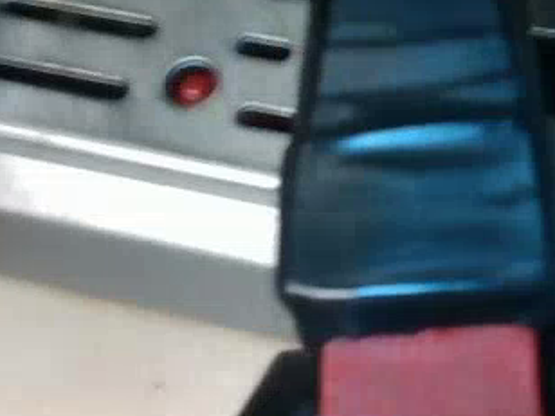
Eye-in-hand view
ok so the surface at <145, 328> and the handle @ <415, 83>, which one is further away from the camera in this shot the surface at <145, 328>
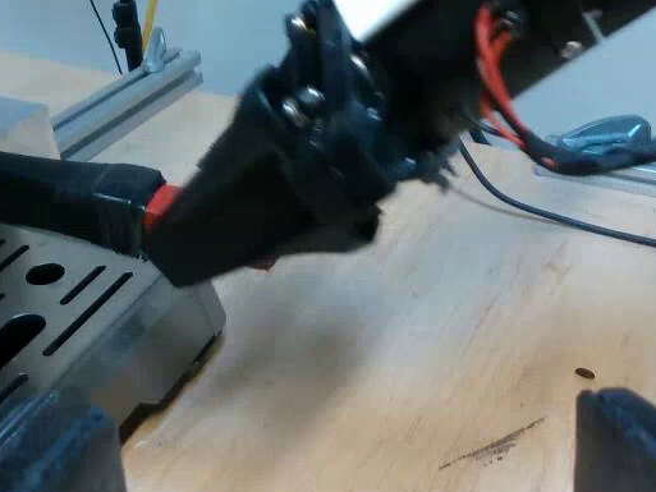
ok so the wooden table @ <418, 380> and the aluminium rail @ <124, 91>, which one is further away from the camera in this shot the aluminium rail
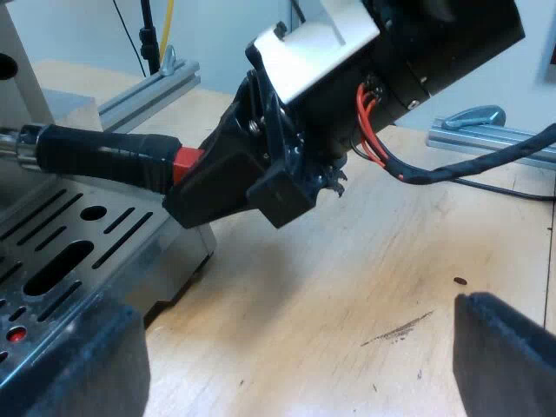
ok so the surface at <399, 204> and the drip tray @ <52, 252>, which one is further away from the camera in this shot the surface at <399, 204>
